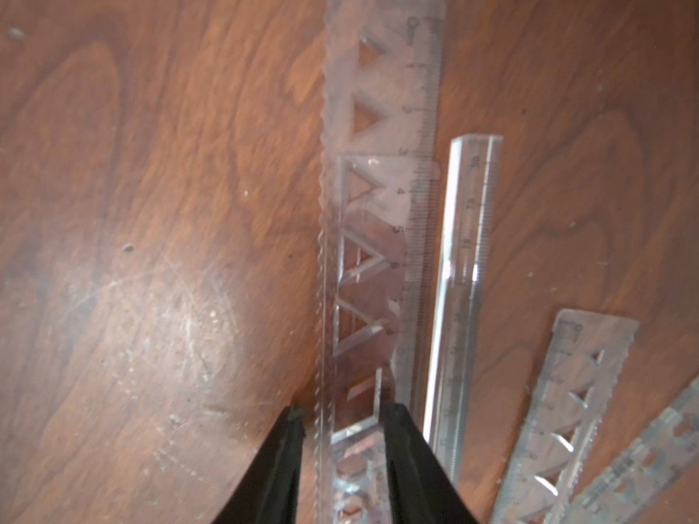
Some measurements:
- How far would I have to move to get from the spot at <693, 293> to the spot at <634, 161> in a straight line?
[A] 16.3 cm [B] 3.2 cm [C] 9.4 cm [D] 5.5 cm
- D
- In three-dimensional space, how far apart are the spot at <567, 334> and the spot at <529, 195>?
[A] 4.9 cm [B] 9.3 cm
- A
- Tell me how far it is between the spot at <331, 142> and the spot at <687, 137>.
[A] 2.5 cm [B] 4.1 cm [C] 6.8 cm [D] 11.2 cm
- D
- I'm trying to tell which is farther from the camera, the spot at <567, 334> or the spot at <176, 247>.
[A] the spot at <176, 247> [B] the spot at <567, 334>
- B
- In terms of depth, which comes first from the camera: the spot at <331, 142> or the spot at <693, 293>?
[A] the spot at <331, 142> [B] the spot at <693, 293>
- A
- distance from camera to the spot at <529, 195>?
[A] 8.9 cm [B] 2.2 cm [C] 1.1 cm [D] 4.4 cm
- A
- I'd like the distance from the camera to the spot at <634, 161>.
[A] 25.4 cm [B] 42.4 cm [C] 15.2 cm [D] 9.1 cm
- D
- Range to the spot at <687, 137>?
[A] 2.1 cm [B] 9.1 cm [C] 4.4 cm
- B
